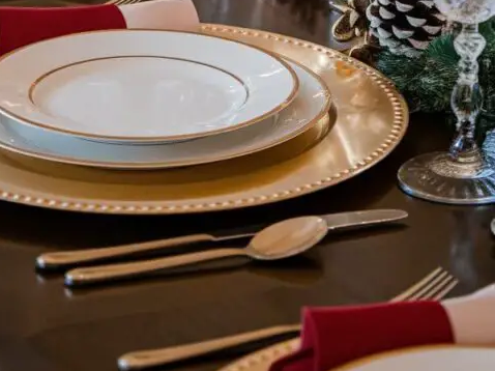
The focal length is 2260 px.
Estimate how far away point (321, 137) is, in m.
1.421
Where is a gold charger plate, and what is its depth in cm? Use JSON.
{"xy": [149, 190], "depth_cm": 135.6}
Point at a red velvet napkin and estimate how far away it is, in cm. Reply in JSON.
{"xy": [358, 337], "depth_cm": 118.7}
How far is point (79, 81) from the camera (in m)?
1.471
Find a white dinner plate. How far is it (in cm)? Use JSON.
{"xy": [137, 154], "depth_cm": 137.6}
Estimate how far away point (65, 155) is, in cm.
138.0
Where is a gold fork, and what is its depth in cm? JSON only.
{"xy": [248, 338], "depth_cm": 122.6}
